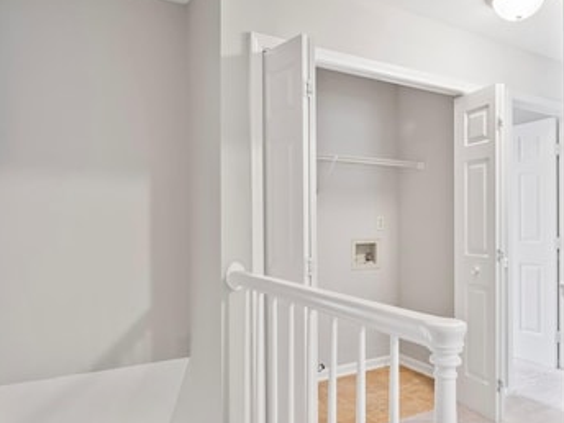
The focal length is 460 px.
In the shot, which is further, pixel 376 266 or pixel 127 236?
pixel 376 266

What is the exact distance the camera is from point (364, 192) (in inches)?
147

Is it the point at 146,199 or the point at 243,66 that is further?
the point at 146,199

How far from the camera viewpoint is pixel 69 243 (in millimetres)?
2591

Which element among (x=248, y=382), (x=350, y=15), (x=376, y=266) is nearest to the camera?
(x=248, y=382)

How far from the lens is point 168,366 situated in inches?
108

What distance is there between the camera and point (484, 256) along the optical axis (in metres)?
2.78

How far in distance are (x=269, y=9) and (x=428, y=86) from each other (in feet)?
3.53

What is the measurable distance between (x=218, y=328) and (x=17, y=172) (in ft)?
4.24

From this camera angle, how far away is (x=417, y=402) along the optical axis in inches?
117

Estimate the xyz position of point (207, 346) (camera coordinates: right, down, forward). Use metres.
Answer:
(-0.37, 0.69, 2.41)

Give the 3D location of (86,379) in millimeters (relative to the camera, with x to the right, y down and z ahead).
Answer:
(-1030, 902, 2614)

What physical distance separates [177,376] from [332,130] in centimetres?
206

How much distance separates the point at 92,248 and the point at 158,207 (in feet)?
1.32

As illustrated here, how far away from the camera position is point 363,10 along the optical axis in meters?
2.53

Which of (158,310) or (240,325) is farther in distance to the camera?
(158,310)

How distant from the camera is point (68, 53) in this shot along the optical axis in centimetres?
257

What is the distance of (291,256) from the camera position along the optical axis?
215 centimetres

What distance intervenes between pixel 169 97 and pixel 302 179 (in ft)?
3.72

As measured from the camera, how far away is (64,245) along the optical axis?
8.47 feet

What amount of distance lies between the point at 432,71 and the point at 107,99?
1881 mm

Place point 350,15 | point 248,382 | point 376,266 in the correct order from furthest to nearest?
point 376,266
point 350,15
point 248,382

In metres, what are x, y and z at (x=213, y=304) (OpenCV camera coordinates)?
(-0.32, 0.46, 2.33)
